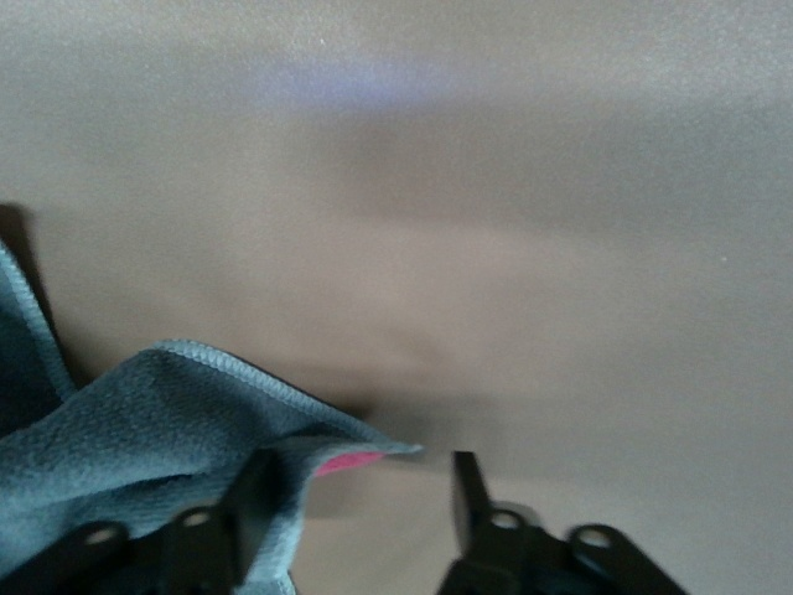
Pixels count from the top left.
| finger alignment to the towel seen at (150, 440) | Left: 6.3 cm; up: 2.1 cm. |
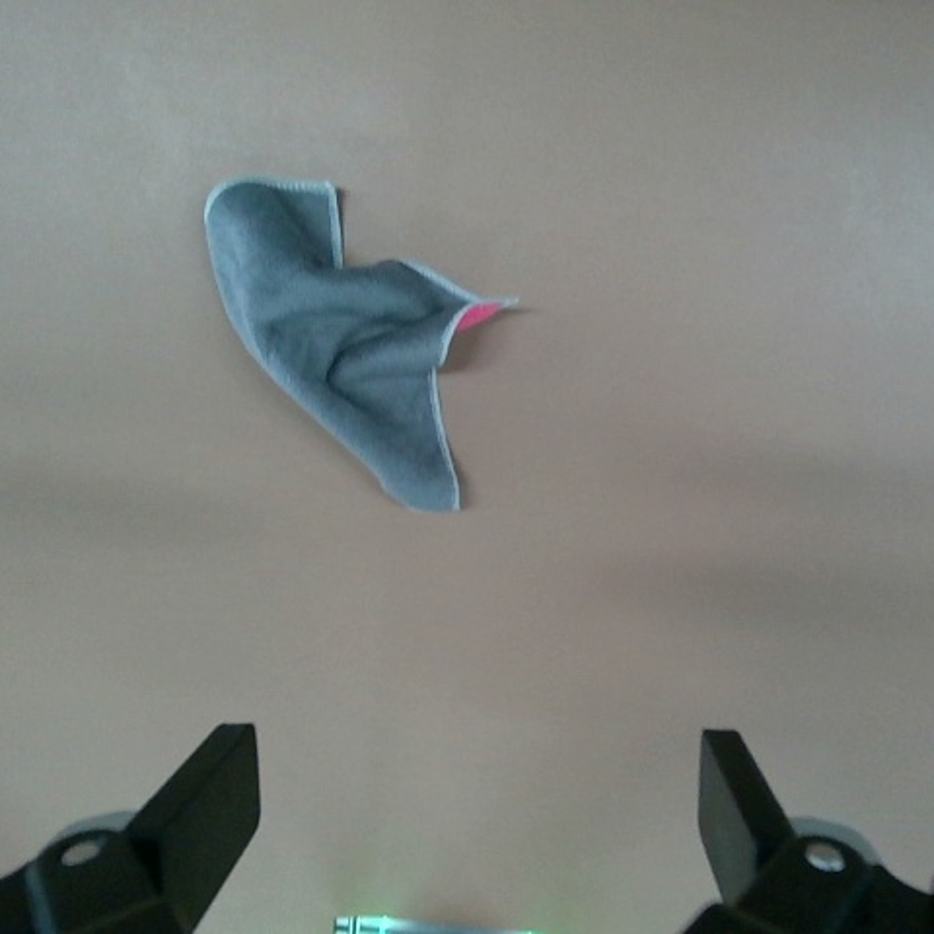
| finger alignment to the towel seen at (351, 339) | Left: 11.3 cm; up: 10.8 cm. |
